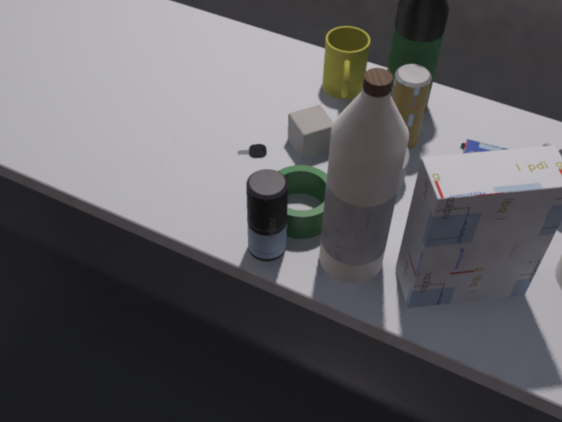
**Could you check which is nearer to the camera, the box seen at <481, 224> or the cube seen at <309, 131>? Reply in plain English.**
The closer one is the box.

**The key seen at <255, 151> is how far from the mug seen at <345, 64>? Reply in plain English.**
It comes to 20.1 centimetres.

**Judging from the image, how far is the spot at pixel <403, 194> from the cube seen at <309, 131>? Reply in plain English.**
roughly 16.9 centimetres

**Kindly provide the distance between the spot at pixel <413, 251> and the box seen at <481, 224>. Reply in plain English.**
About 9.9 centimetres, straight-line.

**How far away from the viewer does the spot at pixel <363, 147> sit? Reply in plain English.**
Around 76.7 centimetres.

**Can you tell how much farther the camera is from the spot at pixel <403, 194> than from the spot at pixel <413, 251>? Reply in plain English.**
18.4 centimetres, approximately.

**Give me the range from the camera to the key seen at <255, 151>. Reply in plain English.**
I'd estimate 110.4 centimetres.

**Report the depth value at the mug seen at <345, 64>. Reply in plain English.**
Approximately 112.5 centimetres.

